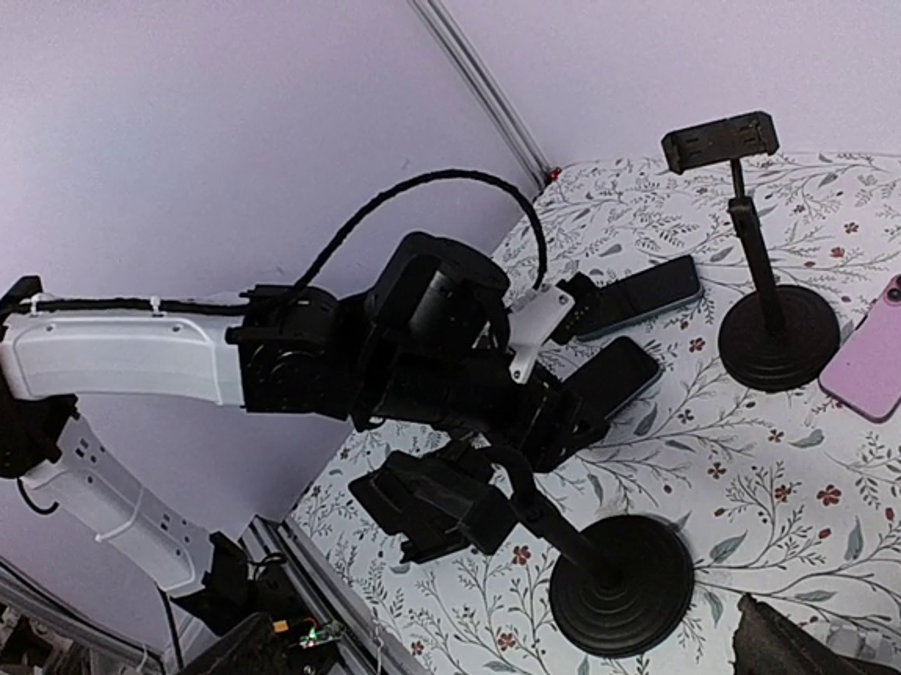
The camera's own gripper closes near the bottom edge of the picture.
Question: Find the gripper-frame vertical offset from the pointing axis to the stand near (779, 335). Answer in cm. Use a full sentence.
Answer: The up/down move of the end effector in its own frame that lines it up with the stand near (779, 335) is 6.0 cm down.

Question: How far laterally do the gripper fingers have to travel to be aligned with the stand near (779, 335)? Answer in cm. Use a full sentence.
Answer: In the left-right direction, the stand near (779, 335) is displaced from the claw by 23.7 cm right.

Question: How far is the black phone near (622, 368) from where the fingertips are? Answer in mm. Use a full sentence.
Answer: Distance from the claw tips to the black phone near (622, 368) is estimated at 427 mm.

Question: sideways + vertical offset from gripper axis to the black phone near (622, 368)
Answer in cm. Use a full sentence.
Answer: In the gripper frame, pointing the fingers straight at the black phone near (622, 368) calls for a shift of 11.6 cm right and 12.3 cm down.

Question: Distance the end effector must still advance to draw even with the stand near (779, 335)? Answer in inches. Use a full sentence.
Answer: The stand near (779, 335) lies ahead of the gripper tips, along the gripper axis, by 12.7 in.

